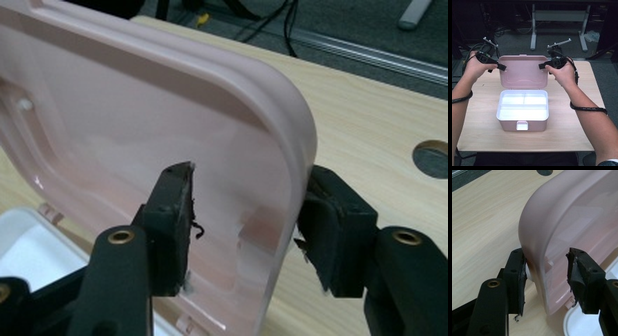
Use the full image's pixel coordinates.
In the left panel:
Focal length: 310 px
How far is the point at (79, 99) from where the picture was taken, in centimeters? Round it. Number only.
18

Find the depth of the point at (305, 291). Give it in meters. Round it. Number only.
0.29

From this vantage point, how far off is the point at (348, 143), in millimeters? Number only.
362

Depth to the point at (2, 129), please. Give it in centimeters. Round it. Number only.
21

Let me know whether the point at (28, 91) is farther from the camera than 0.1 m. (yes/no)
yes

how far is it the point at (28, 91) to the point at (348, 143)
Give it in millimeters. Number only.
322

